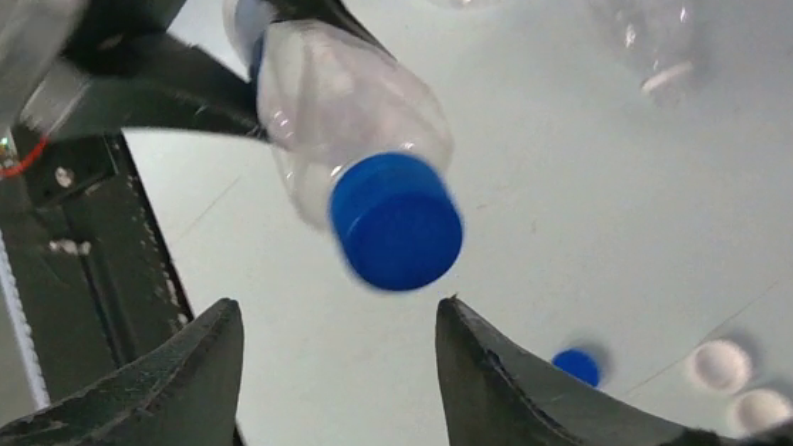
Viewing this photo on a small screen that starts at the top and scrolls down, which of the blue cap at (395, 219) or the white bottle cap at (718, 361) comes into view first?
the blue cap
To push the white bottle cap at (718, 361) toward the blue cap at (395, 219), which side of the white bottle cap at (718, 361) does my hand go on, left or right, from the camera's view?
right
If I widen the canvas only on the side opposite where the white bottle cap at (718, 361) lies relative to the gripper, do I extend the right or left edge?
left
